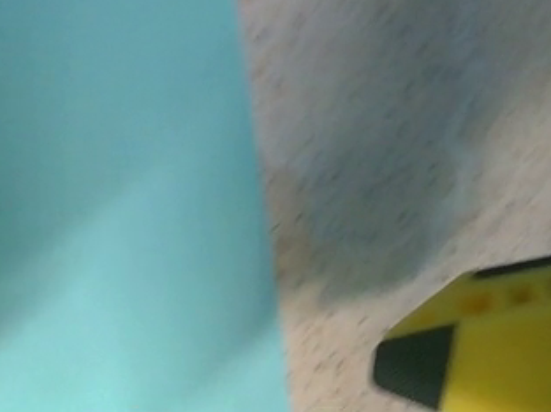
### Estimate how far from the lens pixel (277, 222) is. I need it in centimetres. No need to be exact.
17 centimetres.

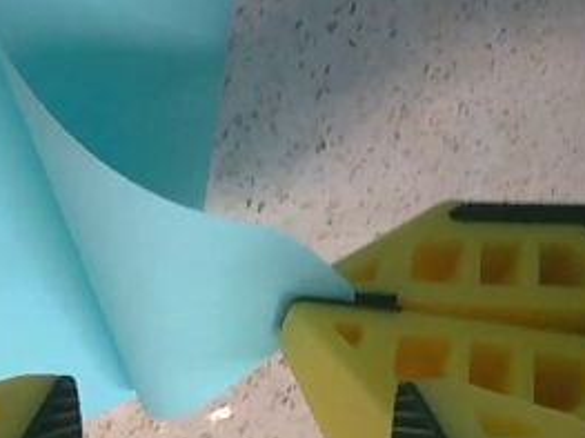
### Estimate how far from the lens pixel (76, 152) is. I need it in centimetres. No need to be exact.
16 centimetres.

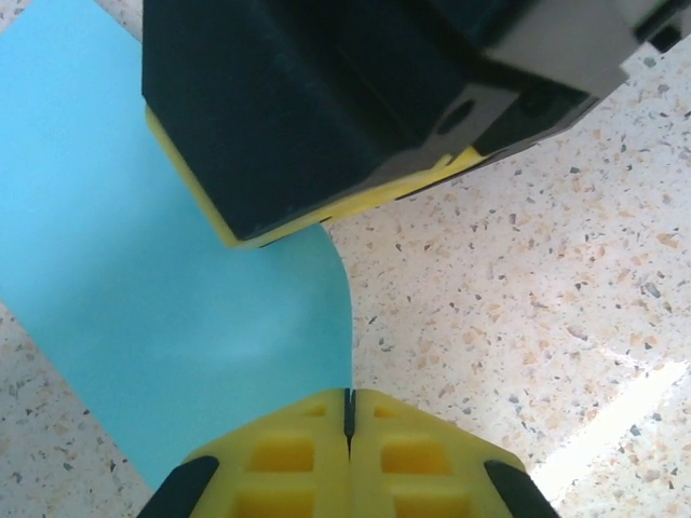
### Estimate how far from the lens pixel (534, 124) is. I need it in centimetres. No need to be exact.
7 centimetres.

